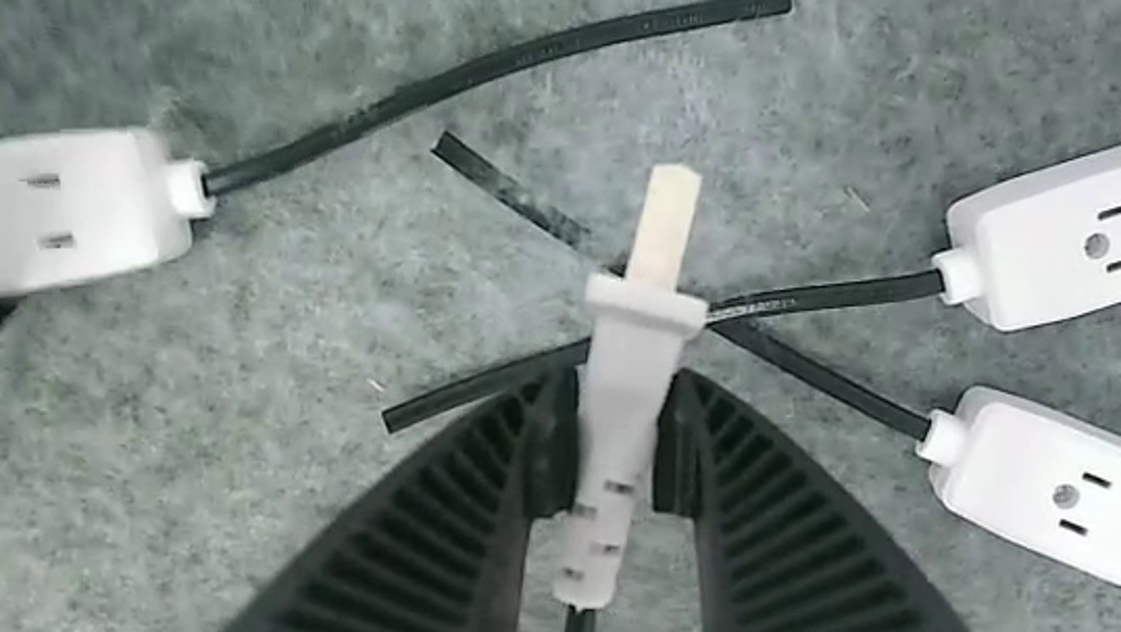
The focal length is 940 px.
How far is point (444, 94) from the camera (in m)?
0.204
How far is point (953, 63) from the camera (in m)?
0.213
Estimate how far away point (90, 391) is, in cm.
21.3
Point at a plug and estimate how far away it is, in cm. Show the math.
Location: (1092, 232)
Endpoints: (1047, 170), (1091, 312)
Apparent size = sqrt((1091 - 1047)^2 + (312 - 170)^2) = 149 px
Actual size ≈ 3.2 cm
Distance from the camera = focal length * actual size / apparent size = 940 * 3.2 / 149 = 20.2 cm
